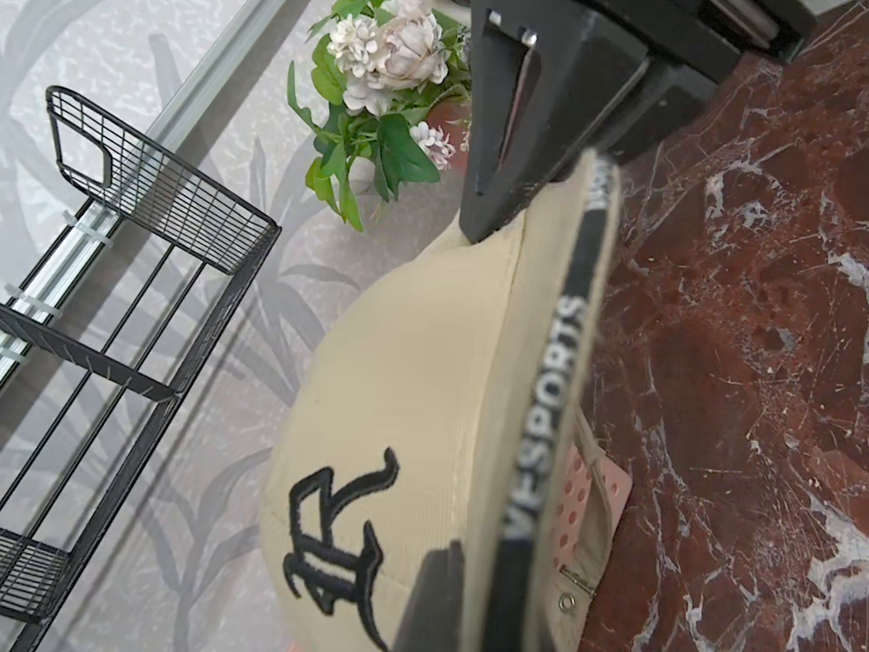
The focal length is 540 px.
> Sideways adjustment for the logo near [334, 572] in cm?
3.4 centimetres to the left.
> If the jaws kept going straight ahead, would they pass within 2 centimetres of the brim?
No.
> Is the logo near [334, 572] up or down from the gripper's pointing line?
Down.
